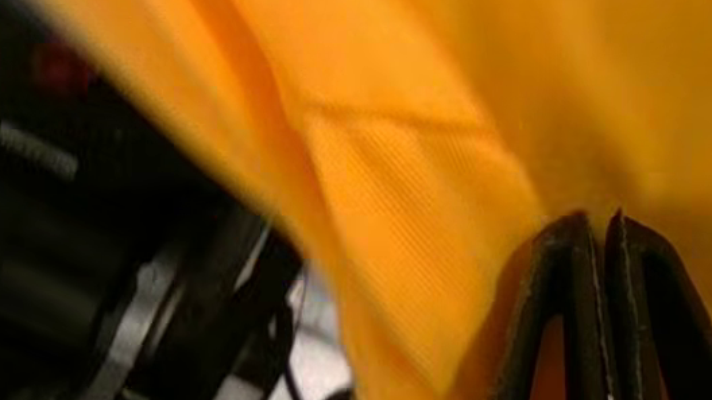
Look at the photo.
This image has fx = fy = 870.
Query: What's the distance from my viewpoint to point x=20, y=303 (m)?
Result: Looking through the camera, point x=20, y=303 is about 0.535 m away.
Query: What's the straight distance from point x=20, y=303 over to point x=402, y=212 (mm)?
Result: The actual distance between point x=20, y=303 and point x=402, y=212 is close to 456 mm.
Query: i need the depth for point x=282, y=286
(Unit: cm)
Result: The camera sees point x=282, y=286 at a depth of 47.6 cm.
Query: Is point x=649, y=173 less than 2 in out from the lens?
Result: No.
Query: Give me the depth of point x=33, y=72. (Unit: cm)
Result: From where the picture was taken, point x=33, y=72 is about 46.1 cm away.
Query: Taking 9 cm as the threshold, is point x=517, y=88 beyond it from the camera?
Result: Yes.
